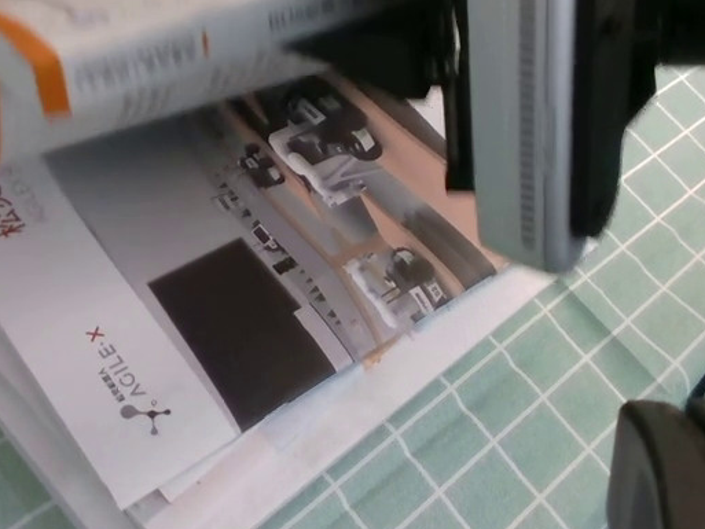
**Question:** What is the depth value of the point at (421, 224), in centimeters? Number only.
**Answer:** 40.6

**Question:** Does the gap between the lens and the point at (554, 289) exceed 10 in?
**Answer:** Yes

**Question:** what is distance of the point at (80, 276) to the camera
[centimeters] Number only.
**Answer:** 35.0

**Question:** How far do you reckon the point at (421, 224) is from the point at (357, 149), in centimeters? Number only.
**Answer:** 5.2

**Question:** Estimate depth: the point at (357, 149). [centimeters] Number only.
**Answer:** 42.0

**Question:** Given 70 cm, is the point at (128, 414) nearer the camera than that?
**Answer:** Yes

